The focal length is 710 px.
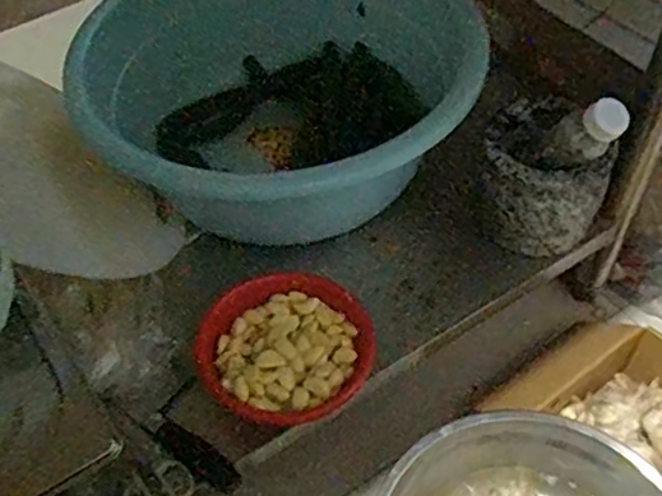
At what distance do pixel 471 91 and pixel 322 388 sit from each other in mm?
346

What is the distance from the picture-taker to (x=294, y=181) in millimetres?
746

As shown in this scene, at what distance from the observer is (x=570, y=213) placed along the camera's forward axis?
2.625 ft

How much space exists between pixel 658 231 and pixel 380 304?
0.36 metres

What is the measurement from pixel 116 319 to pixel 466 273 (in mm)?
396

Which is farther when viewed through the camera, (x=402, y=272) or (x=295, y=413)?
(x=402, y=272)

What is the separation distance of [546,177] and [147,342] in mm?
460

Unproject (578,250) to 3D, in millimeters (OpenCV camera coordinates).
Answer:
(298, 4, 868)

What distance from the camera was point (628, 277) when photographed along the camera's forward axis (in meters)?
0.97

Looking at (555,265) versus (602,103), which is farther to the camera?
(555,265)

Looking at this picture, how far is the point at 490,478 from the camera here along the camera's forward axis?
24.61 inches

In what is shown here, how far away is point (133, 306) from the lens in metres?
0.77

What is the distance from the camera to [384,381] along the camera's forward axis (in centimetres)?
81.5

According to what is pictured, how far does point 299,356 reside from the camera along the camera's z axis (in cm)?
71.9

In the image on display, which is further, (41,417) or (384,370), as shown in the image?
(384,370)

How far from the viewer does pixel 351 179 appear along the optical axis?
0.75m

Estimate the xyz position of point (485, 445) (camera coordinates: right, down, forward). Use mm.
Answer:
(132, 169, 610)

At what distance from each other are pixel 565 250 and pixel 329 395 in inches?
13.70

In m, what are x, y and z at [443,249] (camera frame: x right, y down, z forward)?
(0.134, 0.002, 0.857)

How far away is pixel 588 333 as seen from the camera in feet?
3.00

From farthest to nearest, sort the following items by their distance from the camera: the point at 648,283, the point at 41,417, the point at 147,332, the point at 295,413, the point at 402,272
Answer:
the point at 648,283, the point at 402,272, the point at 147,332, the point at 295,413, the point at 41,417

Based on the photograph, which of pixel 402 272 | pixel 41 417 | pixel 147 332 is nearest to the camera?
pixel 41 417

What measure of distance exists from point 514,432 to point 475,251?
0.939 ft
